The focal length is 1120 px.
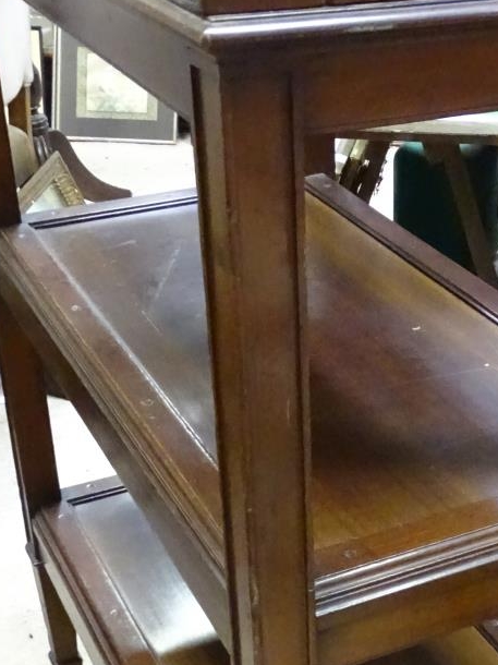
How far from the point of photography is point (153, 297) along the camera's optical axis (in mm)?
1061

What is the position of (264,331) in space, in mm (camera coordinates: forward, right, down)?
(566, 8, 0)

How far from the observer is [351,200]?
128 cm

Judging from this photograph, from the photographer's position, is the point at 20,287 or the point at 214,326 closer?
the point at 214,326

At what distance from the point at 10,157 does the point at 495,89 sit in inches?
28.8

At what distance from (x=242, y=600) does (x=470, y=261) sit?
1.55m

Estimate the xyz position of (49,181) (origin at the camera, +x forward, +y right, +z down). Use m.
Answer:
(2.21, -0.37, -0.28)

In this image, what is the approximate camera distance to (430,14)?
515mm

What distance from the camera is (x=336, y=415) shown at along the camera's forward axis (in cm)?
86

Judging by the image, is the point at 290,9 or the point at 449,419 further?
the point at 449,419

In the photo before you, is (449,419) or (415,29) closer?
(415,29)

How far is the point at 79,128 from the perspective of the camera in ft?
11.3

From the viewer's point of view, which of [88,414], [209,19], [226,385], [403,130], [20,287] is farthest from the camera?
[403,130]

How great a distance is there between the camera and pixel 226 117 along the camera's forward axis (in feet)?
1.68

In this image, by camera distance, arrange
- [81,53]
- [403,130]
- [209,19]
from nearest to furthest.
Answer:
[209,19]
[403,130]
[81,53]

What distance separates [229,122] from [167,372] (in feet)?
1.40

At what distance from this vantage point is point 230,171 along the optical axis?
52 centimetres

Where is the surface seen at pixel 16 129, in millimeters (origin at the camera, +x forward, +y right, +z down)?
(2270, -443, -388)

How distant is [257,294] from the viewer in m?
0.56

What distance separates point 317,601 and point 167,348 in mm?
348

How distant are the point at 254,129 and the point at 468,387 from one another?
1.40 feet

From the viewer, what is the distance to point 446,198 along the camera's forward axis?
7.39 ft

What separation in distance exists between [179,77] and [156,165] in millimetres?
2678
